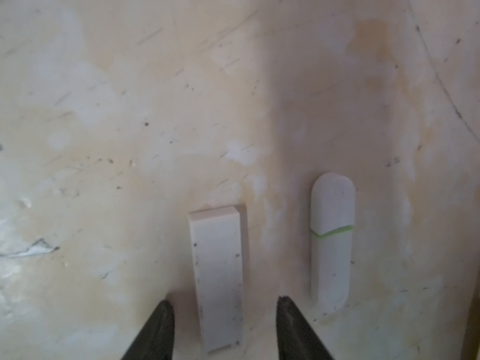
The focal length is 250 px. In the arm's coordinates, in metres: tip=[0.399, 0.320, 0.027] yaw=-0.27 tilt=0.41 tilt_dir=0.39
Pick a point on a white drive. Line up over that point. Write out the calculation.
White drive: pixel (218, 261)
Where the gripper would land: (220, 302)
Offset right in the image ~ -0.002 m
Offset up in the image ~ 0.020 m
Image right, in the arm's axes = (cos(yaw), sin(yaw)) = (cos(-0.27), sin(-0.27)) = (0.964, -0.267)
Image up, in the arm's axes = (-sin(yaw), cos(yaw)) = (0.267, 0.964)
Move = offset right * image right + offset up * image up = -0.002 * (0.964, -0.267) + 0.020 * (0.267, 0.964) = (0.003, 0.020) m
Target = tip + move = (0.399, 0.320) + (0.003, 0.020) = (0.402, 0.340) m
Length of the move = sqrt(0.003**2 + 0.020**2) = 0.02022 m
Already lined up (within 0.02 m)? 0.02022 >= 0.02, so no
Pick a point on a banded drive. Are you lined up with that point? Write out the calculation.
Banded drive: pixel (331, 240)
Where the gripper would land: (220, 302)
Offset right in the image ~ 0.046 m
Offset up in the image ~ 0.021 m
Image right, in the arm's axes = (cos(yaw), sin(yaw)) = (cos(-0.27), sin(-0.27)) = (0.964, -0.267)
Image up, in the arm's axes = (-sin(yaw), cos(yaw)) = (0.267, 0.964)
Move = offset right * image right + offset up * image up = 0.046 * (0.964, -0.267) + 0.021 * (0.267, 0.964) = (0.050, 0.008) m
Target = tip + move = (0.399, 0.320) + (0.050, 0.008) = (0.449, 0.328) m
Length of the move = sqrt(0.050**2 + 0.008**2) = 0.051 m
Lined up (within 0.02 m)? 0.051 >= 0.02, so no
